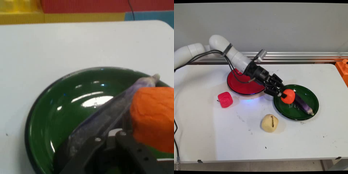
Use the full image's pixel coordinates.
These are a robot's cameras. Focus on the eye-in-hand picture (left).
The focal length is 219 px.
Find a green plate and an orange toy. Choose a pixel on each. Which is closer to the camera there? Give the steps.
Green plate: pixel (40, 119), depth ≈ 27.6 cm
Orange toy: pixel (158, 117), depth ≈ 16.3 cm
Compare the depths: 16.3 < 27.6
Closer to the camera: orange toy
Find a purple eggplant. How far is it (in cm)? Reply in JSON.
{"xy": [105, 116], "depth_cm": 27.0}
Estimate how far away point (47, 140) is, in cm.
27.2
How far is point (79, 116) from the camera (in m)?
0.31
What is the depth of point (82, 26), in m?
0.52
